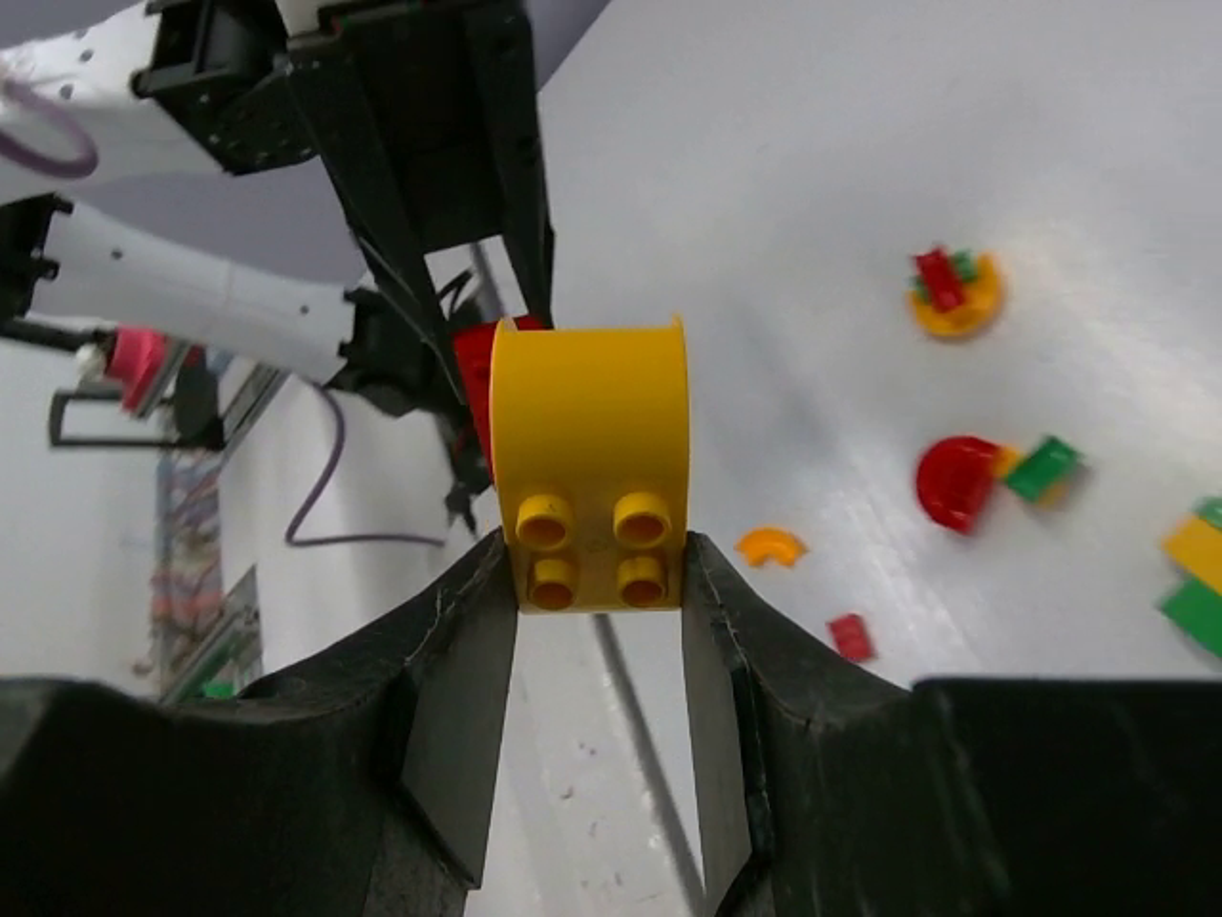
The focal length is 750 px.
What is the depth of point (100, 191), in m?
0.69
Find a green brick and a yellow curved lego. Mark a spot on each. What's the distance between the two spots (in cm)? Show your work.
Green brick: pixel (1054, 459), depth ~ 34.8 cm
Yellow curved lego: pixel (587, 405), depth ~ 11.7 cm
Difference across the image ~ 20.7 cm
Depth difference = 34.8 - 11.7 = 23.1 cm
Distance = sqrt(difference across the image**2 + depth difference**2) = sqrt(20.7**2 + 23.1**2) = 31.0 cm
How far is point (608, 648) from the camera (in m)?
0.53
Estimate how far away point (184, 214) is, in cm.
77.1
